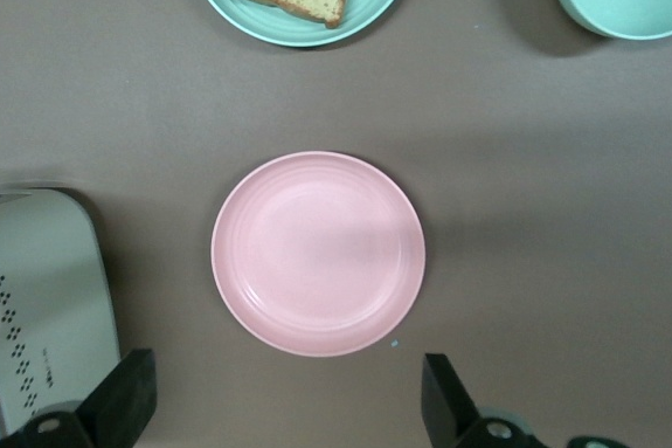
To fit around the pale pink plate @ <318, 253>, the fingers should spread 198 millimetres.
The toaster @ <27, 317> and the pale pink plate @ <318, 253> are 244 millimetres apart.
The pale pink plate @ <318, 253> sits 442 millimetres from the camera.
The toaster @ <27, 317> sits 330 millimetres from the camera.
